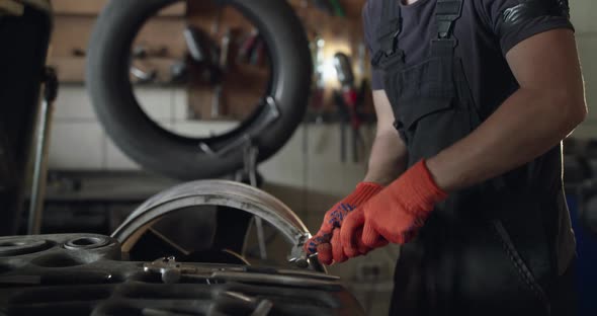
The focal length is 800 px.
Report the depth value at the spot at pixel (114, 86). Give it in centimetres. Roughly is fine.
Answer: Approximately 168 cm.
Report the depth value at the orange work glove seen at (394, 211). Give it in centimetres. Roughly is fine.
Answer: Approximately 116 cm.
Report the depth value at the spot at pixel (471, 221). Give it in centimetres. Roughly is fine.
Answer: Approximately 128 cm.
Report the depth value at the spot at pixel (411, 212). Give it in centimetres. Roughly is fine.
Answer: Approximately 115 cm.
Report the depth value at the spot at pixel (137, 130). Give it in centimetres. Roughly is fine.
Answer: Approximately 167 cm.
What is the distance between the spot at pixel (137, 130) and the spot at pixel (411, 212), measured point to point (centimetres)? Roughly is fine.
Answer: Roughly 73 cm in a straight line.
